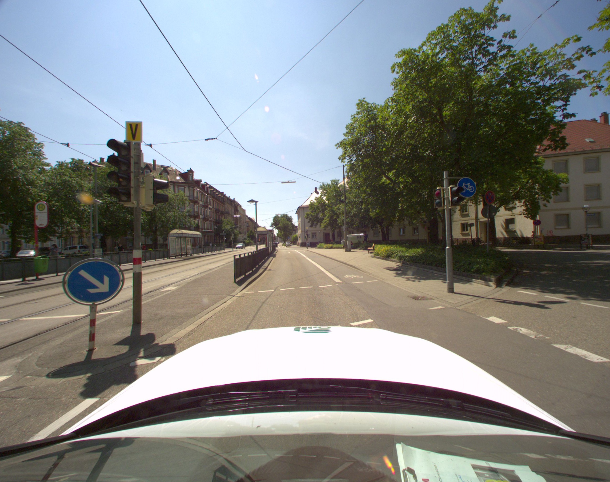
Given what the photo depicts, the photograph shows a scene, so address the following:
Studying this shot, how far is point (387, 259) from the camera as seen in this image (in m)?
14.6

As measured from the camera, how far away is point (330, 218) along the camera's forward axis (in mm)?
39166

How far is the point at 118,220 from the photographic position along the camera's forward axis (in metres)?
29.3

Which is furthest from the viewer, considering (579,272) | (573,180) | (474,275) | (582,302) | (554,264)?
(573,180)

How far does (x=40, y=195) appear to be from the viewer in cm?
1988

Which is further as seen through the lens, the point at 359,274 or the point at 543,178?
the point at 543,178

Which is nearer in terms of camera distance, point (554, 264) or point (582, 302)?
point (582, 302)

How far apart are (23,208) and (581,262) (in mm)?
39901

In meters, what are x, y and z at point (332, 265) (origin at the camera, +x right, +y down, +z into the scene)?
(1.48, 1.61, 14.32)

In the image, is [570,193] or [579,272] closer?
[579,272]

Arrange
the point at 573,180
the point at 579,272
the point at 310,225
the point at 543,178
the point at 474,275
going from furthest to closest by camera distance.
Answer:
the point at 310,225
the point at 573,180
the point at 543,178
the point at 579,272
the point at 474,275

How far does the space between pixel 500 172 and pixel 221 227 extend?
68.2m

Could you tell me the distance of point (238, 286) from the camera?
772 centimetres

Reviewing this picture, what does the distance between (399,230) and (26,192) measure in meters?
50.1

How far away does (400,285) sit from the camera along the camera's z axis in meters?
7.93

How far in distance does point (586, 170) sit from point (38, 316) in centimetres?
4291

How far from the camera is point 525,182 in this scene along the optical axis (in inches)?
886

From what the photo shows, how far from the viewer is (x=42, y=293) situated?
25.4 feet

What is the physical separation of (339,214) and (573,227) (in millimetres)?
27937

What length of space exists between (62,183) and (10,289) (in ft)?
61.9

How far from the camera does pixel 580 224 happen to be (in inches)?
1000

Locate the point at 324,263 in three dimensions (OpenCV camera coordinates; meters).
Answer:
(1.05, 1.61, 15.65)

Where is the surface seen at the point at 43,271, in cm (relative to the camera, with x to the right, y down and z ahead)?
(-1201, 144, 1033)
